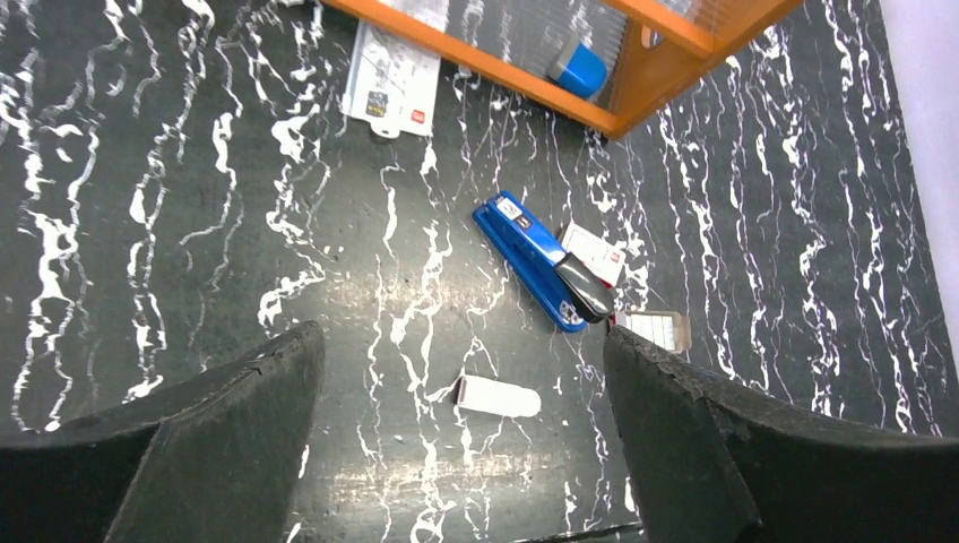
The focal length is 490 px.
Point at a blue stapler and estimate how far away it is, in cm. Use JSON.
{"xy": [573, 296], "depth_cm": 42.9}
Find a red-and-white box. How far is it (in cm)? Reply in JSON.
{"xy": [604, 259], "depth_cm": 48.3}
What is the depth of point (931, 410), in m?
0.617
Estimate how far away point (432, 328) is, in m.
0.432
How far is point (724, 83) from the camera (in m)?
0.606
